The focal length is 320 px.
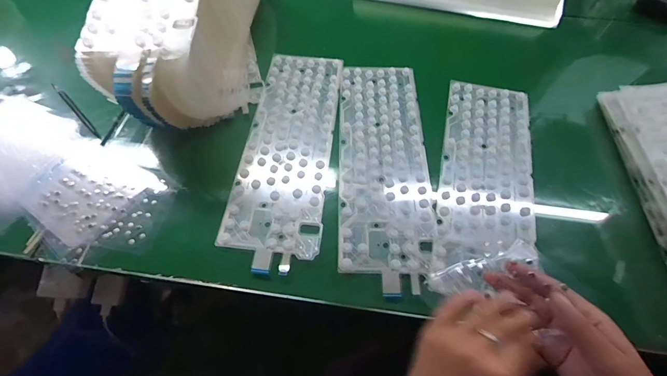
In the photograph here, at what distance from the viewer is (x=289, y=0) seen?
672 millimetres

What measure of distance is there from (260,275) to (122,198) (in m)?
0.210

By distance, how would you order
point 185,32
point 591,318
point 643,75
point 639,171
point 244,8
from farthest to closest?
point 643,75 > point 244,8 > point 639,171 > point 185,32 > point 591,318

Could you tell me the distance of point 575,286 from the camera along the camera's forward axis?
0.593 meters

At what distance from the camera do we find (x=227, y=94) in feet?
1.563

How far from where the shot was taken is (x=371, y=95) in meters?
0.508

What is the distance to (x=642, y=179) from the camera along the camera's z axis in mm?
400

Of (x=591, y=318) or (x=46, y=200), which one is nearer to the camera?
(x=591, y=318)

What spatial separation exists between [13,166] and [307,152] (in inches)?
15.34

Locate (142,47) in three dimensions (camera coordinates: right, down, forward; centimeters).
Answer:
(-20.0, -14.7, 33.9)

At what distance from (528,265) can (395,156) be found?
0.211 metres

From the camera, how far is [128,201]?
1.347ft

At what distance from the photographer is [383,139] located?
46.7 cm

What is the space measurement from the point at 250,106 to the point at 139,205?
209mm

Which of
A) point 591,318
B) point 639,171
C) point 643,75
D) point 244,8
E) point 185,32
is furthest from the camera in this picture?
point 643,75

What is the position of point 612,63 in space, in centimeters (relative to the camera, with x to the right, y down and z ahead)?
(58.9, -26.4, 68.5)

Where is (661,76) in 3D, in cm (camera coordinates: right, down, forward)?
(63.5, -21.7, 62.8)

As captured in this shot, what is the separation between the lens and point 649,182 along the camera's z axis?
39.1 cm

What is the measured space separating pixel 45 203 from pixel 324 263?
1.184 ft

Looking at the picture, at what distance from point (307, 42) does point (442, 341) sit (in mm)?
676

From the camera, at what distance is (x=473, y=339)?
0.252 meters

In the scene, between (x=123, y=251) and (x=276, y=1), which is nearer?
(x=123, y=251)

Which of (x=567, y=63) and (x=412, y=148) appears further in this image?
(x=567, y=63)
